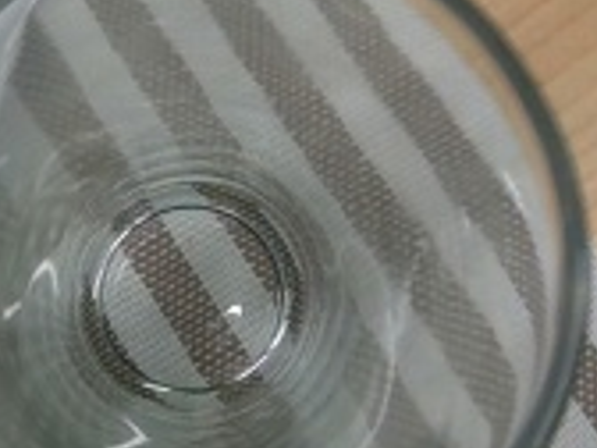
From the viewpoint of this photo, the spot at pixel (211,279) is 17.2 centimeters away.
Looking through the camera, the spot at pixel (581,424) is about 18.2 centimeters away.
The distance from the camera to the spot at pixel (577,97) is 19.4 centimeters.
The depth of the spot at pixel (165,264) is 17.1 centimeters.
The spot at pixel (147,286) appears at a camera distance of 17.0 centimeters.
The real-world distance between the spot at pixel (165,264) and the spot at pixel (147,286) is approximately 0.6 centimeters.
